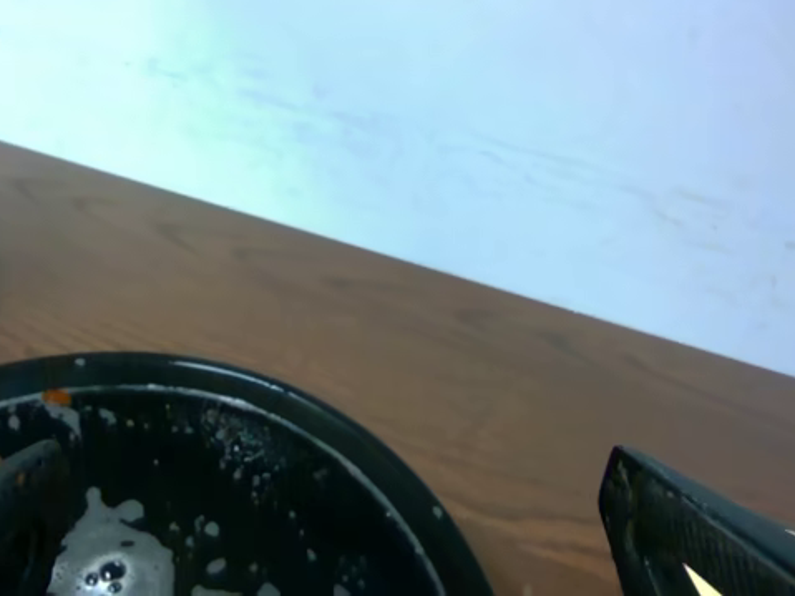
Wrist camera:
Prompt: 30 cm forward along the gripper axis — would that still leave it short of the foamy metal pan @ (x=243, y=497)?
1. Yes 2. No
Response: 2. No

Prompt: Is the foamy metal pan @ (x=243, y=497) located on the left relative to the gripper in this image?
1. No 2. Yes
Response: 2. Yes

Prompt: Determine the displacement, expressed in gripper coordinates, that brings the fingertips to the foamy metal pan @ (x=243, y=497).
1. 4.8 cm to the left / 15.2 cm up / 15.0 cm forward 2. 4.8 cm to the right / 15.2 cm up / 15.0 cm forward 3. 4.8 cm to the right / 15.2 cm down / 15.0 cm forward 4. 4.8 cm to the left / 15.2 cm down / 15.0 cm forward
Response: 4. 4.8 cm to the left / 15.2 cm down / 15.0 cm forward

